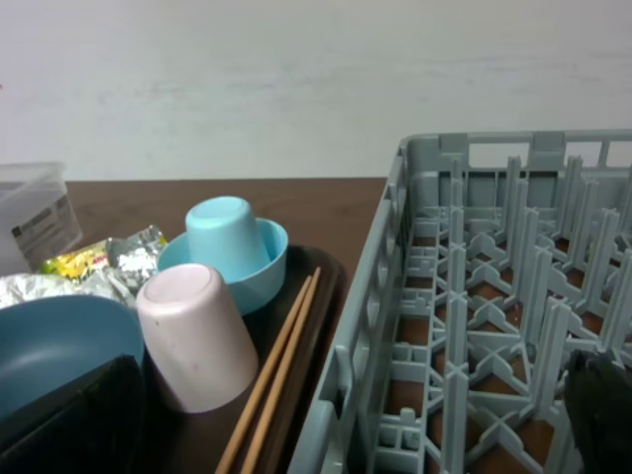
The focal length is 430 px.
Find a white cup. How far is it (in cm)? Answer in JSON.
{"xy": [198, 341], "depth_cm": 26.7}
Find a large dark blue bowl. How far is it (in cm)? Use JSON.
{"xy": [1, 360], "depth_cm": 33.3}
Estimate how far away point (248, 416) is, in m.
0.275
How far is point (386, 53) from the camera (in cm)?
53.7
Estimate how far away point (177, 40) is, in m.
0.577
